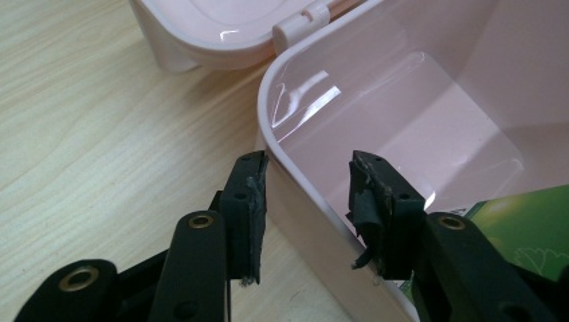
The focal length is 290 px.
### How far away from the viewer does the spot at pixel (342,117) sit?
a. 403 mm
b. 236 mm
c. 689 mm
b

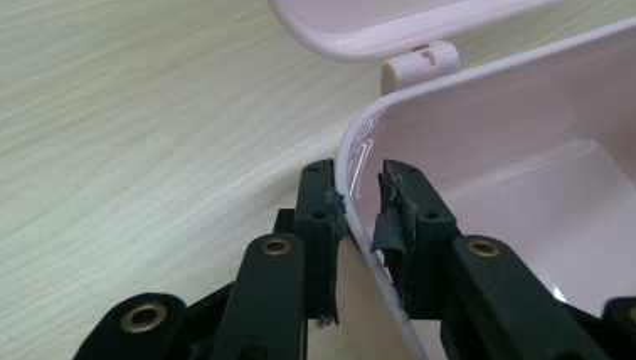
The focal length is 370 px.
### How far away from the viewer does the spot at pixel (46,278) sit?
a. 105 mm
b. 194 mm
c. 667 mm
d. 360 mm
b

